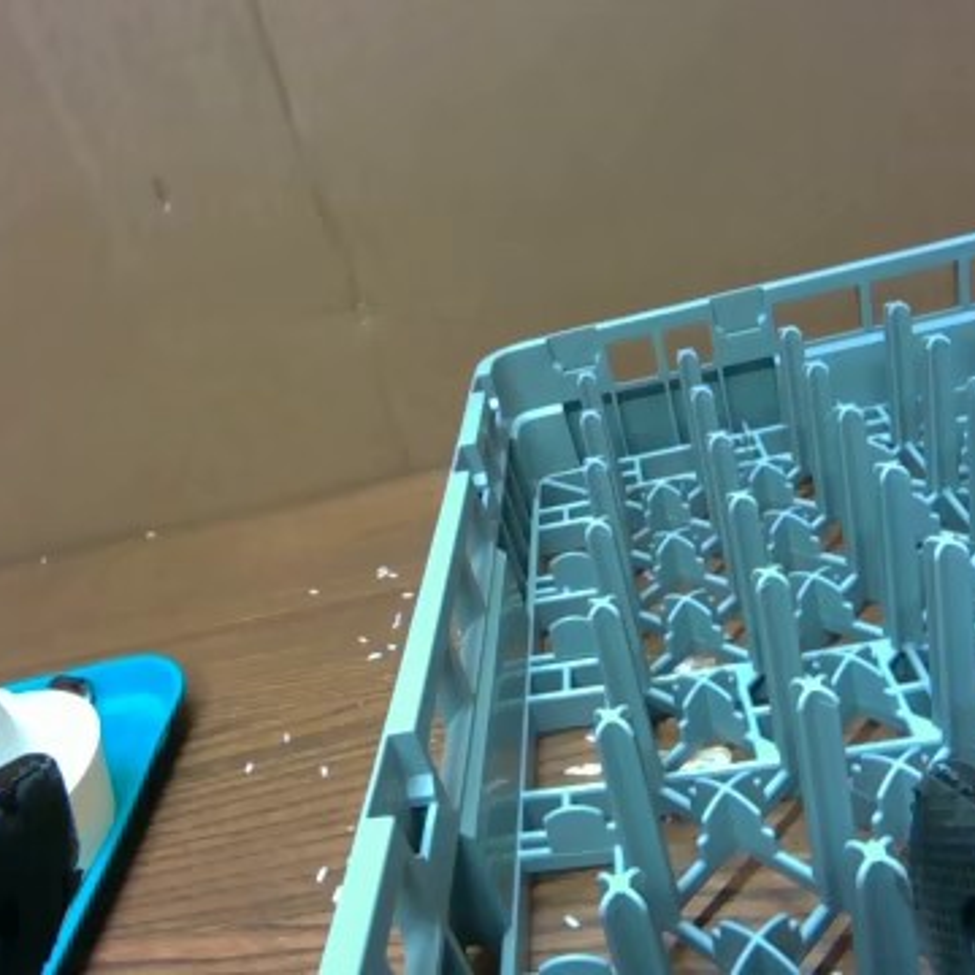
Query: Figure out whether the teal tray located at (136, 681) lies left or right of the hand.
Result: Left.
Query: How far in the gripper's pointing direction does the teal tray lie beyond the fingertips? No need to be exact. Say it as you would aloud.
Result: Three hundred thirteen millimetres.
